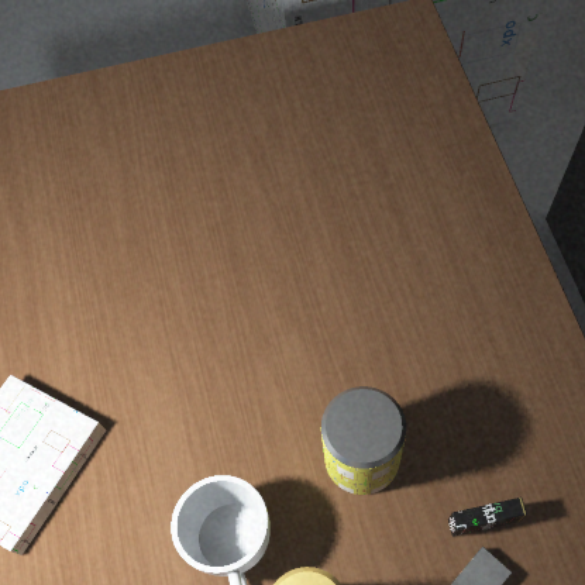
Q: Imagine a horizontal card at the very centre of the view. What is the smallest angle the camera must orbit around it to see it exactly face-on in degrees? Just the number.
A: 28
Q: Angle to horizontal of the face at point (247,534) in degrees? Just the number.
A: 0
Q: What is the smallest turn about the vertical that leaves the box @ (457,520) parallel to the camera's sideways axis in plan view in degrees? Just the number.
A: 11
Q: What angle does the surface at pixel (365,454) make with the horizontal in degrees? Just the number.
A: 1
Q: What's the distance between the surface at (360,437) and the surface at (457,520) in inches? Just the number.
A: 5
